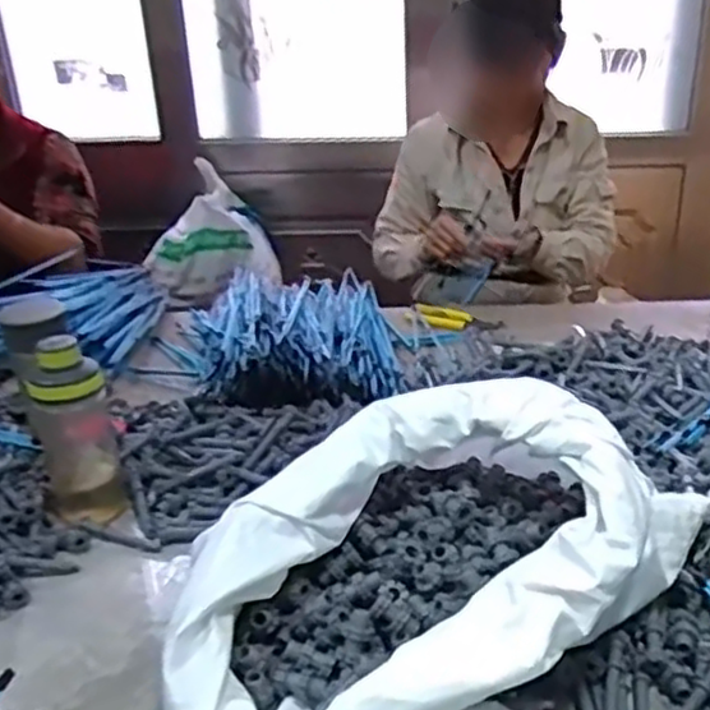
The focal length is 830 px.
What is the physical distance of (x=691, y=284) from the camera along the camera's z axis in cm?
250.6

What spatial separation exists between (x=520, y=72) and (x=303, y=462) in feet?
3.929

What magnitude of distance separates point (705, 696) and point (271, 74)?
90.50 inches

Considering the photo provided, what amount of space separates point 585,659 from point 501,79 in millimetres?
1311

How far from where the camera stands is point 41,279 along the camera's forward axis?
1390 millimetres

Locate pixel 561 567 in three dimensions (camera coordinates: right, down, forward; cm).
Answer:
(14.4, 14.9, 56.5)

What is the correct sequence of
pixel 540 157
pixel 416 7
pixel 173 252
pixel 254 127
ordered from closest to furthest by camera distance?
pixel 540 157 < pixel 173 252 < pixel 416 7 < pixel 254 127

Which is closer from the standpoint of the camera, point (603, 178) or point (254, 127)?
point (603, 178)

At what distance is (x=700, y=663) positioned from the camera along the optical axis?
614 millimetres

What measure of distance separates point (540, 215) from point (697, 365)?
0.722 meters

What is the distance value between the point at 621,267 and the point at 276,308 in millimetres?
1599

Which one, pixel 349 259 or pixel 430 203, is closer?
pixel 430 203

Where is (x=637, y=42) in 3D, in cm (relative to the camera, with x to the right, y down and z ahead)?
(78.4, -85.9, 233.6)

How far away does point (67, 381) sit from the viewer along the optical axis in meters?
0.854

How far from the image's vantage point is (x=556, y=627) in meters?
0.537

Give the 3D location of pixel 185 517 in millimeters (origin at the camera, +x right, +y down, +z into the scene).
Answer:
(-179, 174, 890)

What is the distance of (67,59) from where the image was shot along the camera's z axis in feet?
8.618

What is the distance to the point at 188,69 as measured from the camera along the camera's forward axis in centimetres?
260.8

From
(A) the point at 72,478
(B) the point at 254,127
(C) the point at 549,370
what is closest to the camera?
(A) the point at 72,478

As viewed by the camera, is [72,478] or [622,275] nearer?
[72,478]

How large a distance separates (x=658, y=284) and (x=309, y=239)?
1080 millimetres

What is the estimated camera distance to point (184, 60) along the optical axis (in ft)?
8.487

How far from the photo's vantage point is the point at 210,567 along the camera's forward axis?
63.3 cm
